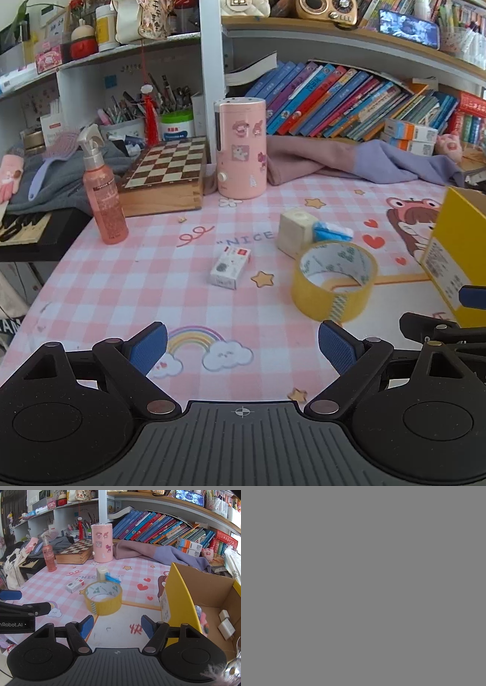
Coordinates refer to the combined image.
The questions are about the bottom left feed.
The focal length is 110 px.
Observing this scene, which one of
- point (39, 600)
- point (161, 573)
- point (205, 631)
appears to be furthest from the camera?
point (161, 573)

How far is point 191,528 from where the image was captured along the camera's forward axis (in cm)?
44.7

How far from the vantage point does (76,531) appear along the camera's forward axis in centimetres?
71.3

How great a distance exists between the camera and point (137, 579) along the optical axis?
37.1cm

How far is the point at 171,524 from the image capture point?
1.573 ft

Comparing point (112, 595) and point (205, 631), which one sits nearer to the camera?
point (205, 631)

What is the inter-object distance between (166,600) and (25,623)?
0.839 ft

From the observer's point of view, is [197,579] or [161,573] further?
[161,573]

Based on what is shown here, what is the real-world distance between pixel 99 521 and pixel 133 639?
560 mm

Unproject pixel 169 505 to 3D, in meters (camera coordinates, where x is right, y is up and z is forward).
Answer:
(0.295, 0.472, 0.440)

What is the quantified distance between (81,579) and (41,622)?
0.579ft

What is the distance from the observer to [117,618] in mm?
248

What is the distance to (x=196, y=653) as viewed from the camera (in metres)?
0.045

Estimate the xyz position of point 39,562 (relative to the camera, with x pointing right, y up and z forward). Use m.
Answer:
(-0.396, 0.144, 0.465)

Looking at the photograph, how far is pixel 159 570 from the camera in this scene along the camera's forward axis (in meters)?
0.425

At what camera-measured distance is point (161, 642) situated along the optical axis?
0.061 metres

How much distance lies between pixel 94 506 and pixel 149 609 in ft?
2.855
